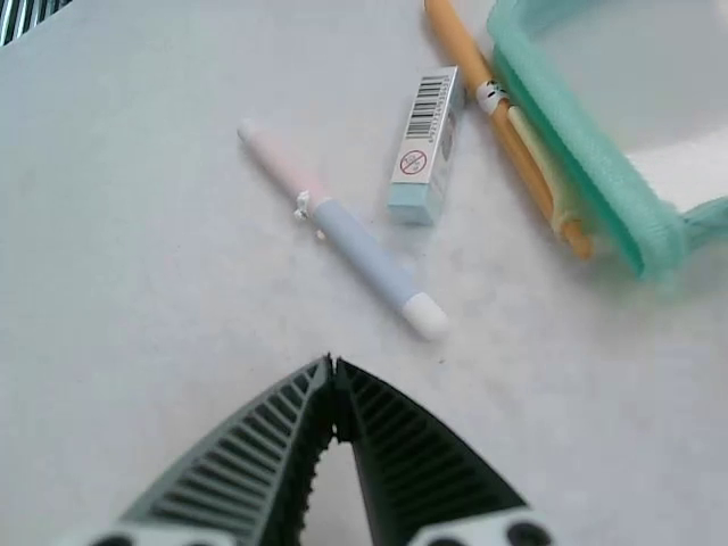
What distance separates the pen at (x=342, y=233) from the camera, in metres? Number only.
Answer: 0.195
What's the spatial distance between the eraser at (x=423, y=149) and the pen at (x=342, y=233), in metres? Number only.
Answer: 0.044
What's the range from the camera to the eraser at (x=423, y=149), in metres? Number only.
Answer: 0.192
